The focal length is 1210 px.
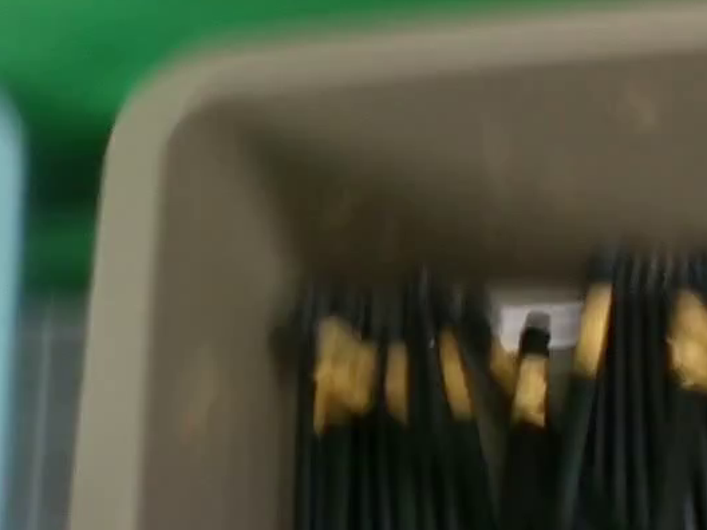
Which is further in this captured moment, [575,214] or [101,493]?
[575,214]

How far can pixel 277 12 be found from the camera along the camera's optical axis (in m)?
0.28

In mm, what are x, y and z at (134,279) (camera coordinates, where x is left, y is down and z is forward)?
(46, 3, 252)

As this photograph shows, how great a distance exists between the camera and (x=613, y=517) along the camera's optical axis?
29.0 centimetres

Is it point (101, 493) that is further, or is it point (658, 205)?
point (658, 205)

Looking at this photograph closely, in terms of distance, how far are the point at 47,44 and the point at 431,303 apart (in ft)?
0.39

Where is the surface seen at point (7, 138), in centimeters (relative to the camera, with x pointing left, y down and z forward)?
(7.8, -2.9, 27.3)

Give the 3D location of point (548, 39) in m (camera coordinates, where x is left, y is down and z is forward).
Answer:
(-0.040, -0.047, 0.263)

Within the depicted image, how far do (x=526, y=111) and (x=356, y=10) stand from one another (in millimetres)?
44

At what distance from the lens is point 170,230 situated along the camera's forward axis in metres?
0.27

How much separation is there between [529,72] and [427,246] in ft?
0.23

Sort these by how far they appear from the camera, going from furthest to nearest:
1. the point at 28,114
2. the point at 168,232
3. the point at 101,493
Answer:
the point at 28,114
the point at 168,232
the point at 101,493

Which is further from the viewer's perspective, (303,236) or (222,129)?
(303,236)

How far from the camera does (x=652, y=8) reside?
263 millimetres

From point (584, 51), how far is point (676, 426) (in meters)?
0.10

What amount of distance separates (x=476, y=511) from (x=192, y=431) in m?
0.08

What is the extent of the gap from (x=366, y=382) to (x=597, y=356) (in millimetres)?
59

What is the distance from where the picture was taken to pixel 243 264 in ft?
0.99

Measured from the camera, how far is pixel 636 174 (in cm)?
29.7

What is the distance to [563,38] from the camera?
26.3 centimetres

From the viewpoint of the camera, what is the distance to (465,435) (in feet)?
1.00

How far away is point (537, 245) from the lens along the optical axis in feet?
1.05

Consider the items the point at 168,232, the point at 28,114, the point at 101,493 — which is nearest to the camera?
the point at 101,493
